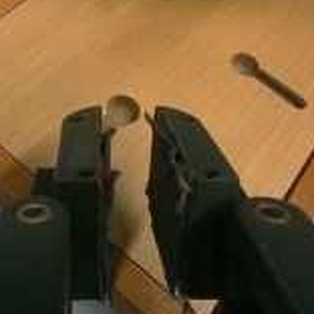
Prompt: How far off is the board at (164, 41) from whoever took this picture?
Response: I'd estimate 5.7 inches.

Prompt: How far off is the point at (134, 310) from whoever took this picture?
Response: I'd estimate 4.4 inches.

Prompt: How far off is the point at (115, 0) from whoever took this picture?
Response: I'd estimate 5.8 inches.

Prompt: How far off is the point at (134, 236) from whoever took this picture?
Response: I'd estimate 4.5 inches.

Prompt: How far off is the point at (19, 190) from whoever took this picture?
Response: I'd estimate 4.4 inches.

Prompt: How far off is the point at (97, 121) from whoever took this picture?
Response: I'd estimate 3.5 inches.

